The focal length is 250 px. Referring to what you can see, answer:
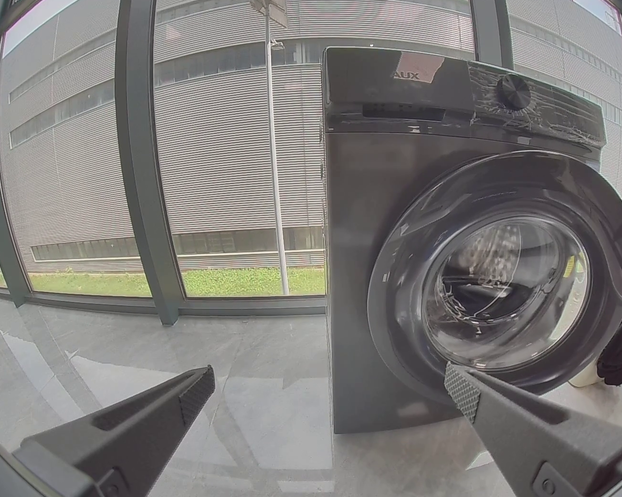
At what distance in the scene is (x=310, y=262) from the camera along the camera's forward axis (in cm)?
111.8

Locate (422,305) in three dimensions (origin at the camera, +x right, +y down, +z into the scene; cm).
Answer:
(18.6, 9.7, 38.8)

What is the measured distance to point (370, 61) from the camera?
277 millimetres

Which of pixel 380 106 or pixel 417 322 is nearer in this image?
pixel 380 106

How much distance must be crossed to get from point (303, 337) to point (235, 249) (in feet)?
1.620

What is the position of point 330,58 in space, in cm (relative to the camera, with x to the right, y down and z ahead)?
(2.3, -25.5, 28.0)

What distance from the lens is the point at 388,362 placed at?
0.417 m

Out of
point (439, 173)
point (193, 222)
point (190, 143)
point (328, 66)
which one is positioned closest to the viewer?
point (328, 66)

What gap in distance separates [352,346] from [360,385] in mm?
119

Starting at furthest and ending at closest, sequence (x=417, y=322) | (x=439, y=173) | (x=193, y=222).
(x=193, y=222)
(x=417, y=322)
(x=439, y=173)

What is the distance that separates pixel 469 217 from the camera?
0.325 m

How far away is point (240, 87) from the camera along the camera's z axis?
863 millimetres

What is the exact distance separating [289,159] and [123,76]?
74.9cm

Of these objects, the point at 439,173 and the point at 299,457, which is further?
the point at 299,457

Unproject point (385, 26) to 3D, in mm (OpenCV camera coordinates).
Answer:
(287, -883, 747)

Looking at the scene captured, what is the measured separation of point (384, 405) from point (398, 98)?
0.613m

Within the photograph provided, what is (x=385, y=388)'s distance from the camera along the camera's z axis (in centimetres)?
48.4

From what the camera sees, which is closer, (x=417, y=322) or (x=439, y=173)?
(x=439, y=173)

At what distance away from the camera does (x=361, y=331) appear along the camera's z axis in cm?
42.5

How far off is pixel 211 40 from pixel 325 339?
4.297ft

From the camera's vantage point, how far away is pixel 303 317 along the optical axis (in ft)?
3.643

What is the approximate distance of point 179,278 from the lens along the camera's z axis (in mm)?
1148

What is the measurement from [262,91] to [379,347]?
96.9cm
